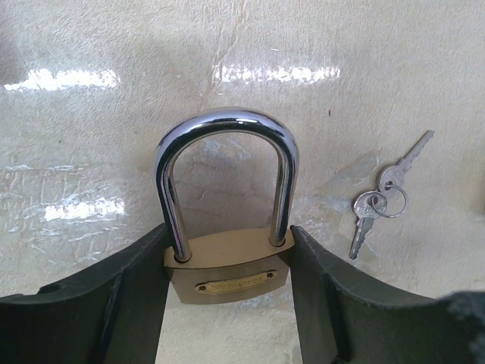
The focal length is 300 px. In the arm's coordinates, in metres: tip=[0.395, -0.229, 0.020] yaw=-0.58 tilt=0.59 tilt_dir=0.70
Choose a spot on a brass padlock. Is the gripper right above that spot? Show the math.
Brass padlock: pixel (227, 271)
Spot straight below the gripper: (231, 233)
Error right in the picture ≈ -0.006 m
Error up in the picture ≈ -0.002 m
Picture right, in the arm's axes = (cos(yaw), sin(yaw)) = (cos(-0.58), sin(-0.58)) = (0.836, -0.548)
Picture up, in the arm's axes = (-sin(yaw), cos(yaw)) = (0.548, 0.836)
Move = error right × picture right + error up × picture up = -0.006 × (0.836, -0.548) + (-0.002) × (0.548, 0.836) = (-0.006, 0.002) m
Goal = tip + move = (0.395, -0.229) + (-0.006, 0.002) = (0.389, -0.227) m
Length of the move = √((-0.006)² + 0.002²) = 0.006 m
Lined up (within 0.02 m)? 0.006 < 0.02, so yes
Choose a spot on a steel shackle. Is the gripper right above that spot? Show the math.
Steel shackle: pixel (227, 121)
Spot straight below the gripper: (231, 233)
Error right in the picture ≈ -0.010 m
Error up in the picture ≈ 0.058 m
Picture right, in the arm's axes = (cos(yaw), sin(yaw)) = (cos(-0.58), sin(-0.58)) = (0.836, -0.548)
Picture up, in the arm's axes = (-sin(yaw), cos(yaw)) = (0.548, 0.836)
Move = error right × picture right + error up × picture up = -0.010 × (0.836, -0.548) + 0.058 × (0.548, 0.836) = (0.023, 0.054) m
Goal = tip + move = (0.395, -0.229) + (0.023, 0.054) = (0.418, -0.175) m
Length of the move = √(0.023² + 0.054²) = 0.059 m
Lined up (within 0.02 m)? 0.059 ≥ 0.02, so no
